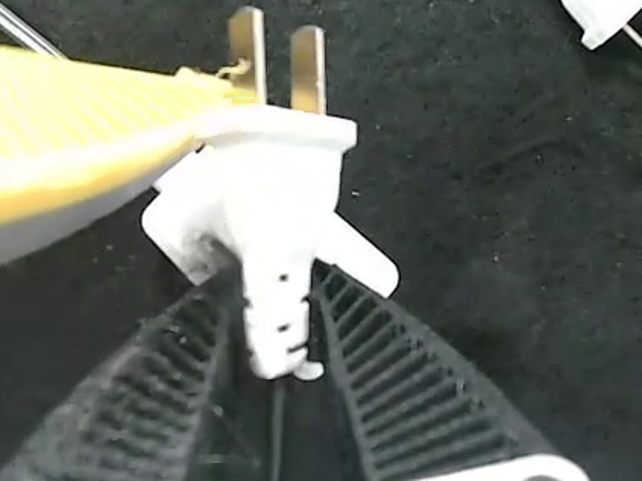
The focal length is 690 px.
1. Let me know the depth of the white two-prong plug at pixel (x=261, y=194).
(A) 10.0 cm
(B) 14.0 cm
A
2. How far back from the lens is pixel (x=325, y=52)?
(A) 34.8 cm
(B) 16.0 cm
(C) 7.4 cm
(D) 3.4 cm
B
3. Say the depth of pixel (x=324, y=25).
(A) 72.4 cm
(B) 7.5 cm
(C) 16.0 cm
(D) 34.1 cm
C
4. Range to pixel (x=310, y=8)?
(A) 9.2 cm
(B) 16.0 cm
B
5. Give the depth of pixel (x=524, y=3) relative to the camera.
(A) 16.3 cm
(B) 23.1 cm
A
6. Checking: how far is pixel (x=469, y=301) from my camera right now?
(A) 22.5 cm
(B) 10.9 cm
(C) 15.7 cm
C
